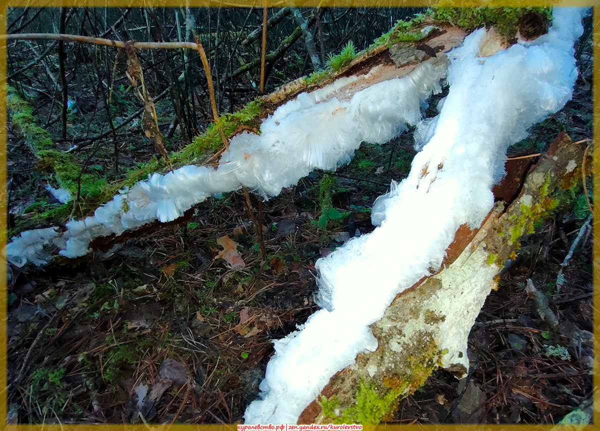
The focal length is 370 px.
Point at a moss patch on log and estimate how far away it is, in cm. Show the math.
Pixel: (494, 18)
Edge pixels: (429, 14), (548, 21)
Apparent size = sqrt((548 - 429)^2 + (21 - 14)^2) = 119 px
Actual size: about 14.8 cm
Distance = focal length * actual size / apparent size = 370 * 14.8 / 119 = 46.0 cm
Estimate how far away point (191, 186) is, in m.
0.562
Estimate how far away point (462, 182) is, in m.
0.436
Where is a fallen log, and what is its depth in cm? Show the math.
Pixel: (444, 300)
Edge pixels: (324, 422), (576, 144)
Apparent size = sqrt((576 - 324)^2 + (422 - 144)^2) = 375 px
Actual size: about 44.6 cm
Distance = focal length * actual size / apparent size = 370 * 44.6 / 375 = 44.0 cm
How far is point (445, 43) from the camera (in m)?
0.494
